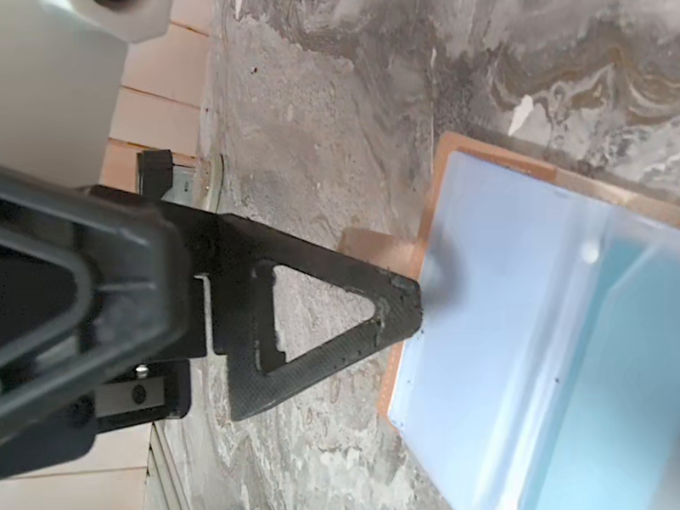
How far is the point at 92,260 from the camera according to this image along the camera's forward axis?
0.094m

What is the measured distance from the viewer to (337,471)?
0.875 feet

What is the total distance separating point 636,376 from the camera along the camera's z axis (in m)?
0.113

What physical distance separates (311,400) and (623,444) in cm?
20.7

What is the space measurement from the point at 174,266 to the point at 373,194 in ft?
0.586

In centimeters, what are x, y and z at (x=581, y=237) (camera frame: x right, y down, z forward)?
(5.9, -0.4, 13.2)

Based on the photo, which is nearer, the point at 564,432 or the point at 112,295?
the point at 112,295

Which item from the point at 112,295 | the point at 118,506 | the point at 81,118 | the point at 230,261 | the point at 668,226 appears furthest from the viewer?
the point at 118,506

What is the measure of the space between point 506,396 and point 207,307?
0.370ft

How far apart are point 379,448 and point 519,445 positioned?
0.327ft

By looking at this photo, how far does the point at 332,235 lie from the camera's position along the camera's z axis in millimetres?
297

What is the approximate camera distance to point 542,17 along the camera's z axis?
170mm

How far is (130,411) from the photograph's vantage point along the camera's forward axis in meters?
0.195

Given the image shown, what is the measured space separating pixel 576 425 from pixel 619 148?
6.7 centimetres

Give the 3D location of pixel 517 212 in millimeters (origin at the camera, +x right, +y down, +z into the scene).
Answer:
(49, -11, 152)

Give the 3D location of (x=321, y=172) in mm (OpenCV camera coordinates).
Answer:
(-7, -40, 319)

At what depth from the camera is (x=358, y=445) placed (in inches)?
9.84

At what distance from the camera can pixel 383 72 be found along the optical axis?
26.3 centimetres

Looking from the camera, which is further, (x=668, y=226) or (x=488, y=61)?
(x=488, y=61)

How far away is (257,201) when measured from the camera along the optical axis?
16.42 inches

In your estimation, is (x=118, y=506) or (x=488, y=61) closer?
(x=488, y=61)

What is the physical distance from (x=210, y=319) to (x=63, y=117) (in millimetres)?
71

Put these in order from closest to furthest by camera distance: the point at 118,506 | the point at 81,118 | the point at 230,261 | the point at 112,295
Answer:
the point at 112,295 → the point at 81,118 → the point at 230,261 → the point at 118,506
